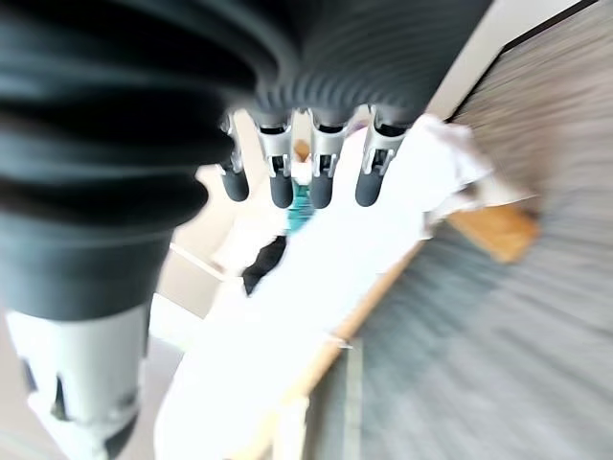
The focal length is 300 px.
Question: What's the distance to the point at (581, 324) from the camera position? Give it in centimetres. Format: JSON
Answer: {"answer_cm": 64.9}

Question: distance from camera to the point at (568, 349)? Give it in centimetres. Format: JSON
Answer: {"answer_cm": 64.7}

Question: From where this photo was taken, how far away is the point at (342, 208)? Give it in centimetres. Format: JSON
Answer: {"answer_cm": 84.7}

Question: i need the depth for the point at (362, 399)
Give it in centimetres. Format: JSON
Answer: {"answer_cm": 115.1}

